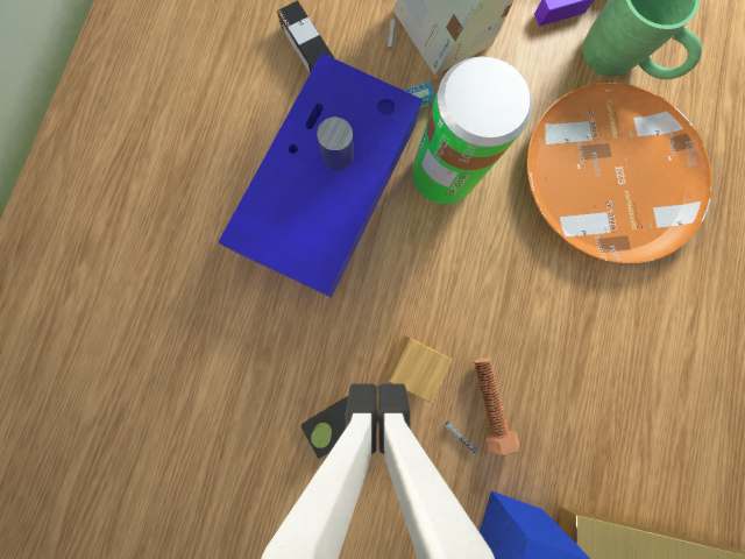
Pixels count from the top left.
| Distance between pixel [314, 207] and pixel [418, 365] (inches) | 6 inches |
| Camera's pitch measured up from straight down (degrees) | 7 deg |
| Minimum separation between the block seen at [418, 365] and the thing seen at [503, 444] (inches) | 1 inch |
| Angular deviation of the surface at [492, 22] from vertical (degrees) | 0 deg |
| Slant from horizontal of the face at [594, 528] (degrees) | 12 deg |
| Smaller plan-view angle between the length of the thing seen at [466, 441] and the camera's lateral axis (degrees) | 43 deg |
